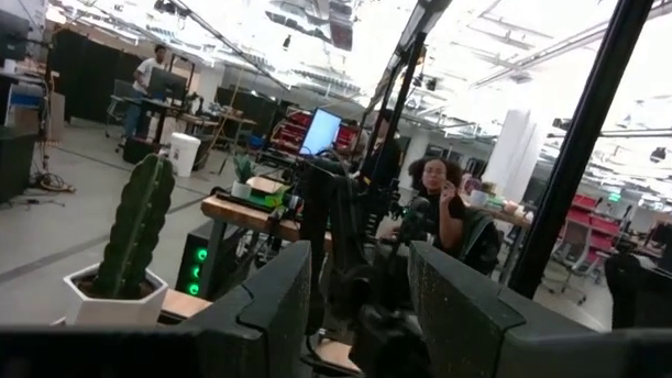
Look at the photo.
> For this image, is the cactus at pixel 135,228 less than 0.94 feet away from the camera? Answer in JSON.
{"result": false}
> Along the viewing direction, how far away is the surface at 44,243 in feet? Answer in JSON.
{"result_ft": 8.2}
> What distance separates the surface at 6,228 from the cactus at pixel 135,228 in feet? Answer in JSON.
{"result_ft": 9.6}
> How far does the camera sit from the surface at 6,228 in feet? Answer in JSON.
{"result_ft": 8.4}
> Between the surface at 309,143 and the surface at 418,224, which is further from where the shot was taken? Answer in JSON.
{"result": "surface at 309,143"}
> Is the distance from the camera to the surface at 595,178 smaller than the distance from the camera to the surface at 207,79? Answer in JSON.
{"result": true}
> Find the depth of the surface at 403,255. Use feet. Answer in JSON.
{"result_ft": 1.5}
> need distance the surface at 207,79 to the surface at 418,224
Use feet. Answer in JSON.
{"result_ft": 16.8}
